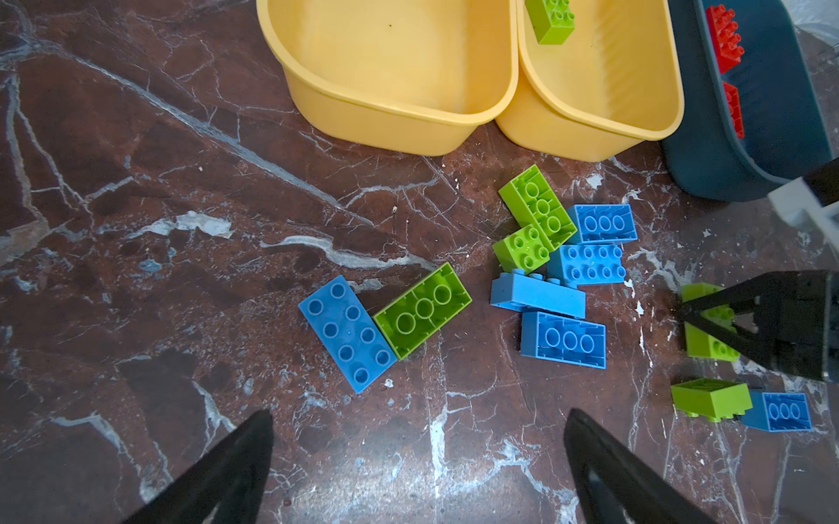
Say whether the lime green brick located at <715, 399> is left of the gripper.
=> no
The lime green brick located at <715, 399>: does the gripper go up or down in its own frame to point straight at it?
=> down
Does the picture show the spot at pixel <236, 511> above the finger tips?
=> no
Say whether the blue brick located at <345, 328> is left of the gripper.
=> yes
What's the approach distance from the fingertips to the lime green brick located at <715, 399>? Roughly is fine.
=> 4 in
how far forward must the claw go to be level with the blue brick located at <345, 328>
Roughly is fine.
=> 3 in
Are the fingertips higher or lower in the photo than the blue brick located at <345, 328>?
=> lower
